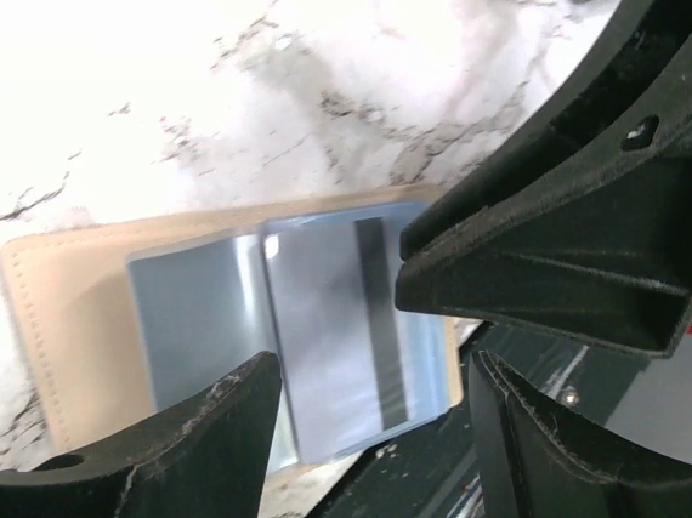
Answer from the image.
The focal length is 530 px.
The along-axis distance from the fingertips to the tan folding card holder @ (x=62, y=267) works out to 0.9 in.
